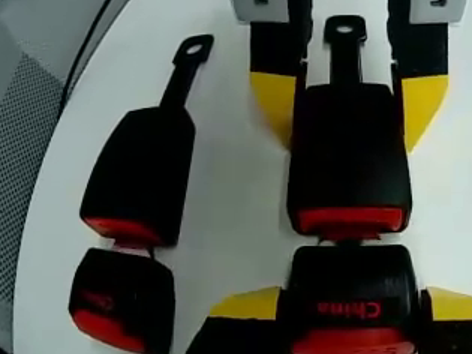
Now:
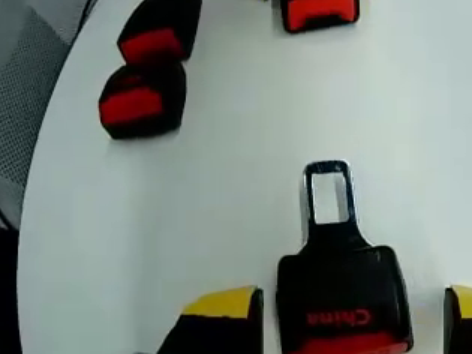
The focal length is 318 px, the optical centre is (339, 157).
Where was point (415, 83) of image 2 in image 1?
out of view
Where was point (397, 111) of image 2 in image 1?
out of view
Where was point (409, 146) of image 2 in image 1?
out of view
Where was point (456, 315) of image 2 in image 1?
on the gripper
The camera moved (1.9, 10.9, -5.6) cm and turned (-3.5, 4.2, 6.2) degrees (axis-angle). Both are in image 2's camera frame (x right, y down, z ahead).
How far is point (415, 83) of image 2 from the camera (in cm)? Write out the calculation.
Same point in image 1: out of view, so can't triangulate
Estimated depth ~ 18.9 cm
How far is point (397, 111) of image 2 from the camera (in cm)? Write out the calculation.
Same point in image 1: out of view, so can't triangulate
Estimated depth ~ 17.9 cm
